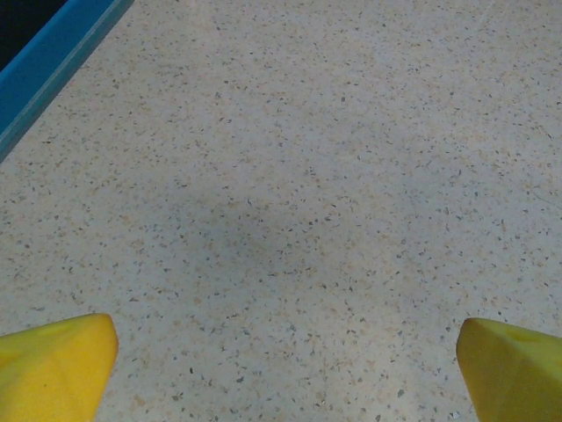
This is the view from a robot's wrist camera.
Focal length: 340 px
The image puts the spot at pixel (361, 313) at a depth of 21.2 cm.
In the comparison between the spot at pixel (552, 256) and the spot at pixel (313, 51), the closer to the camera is the spot at pixel (552, 256).
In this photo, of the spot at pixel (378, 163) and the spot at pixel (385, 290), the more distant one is the spot at pixel (378, 163).
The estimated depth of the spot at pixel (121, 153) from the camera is 25.6 cm.
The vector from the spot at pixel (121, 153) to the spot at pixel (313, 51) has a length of 18.7 cm.
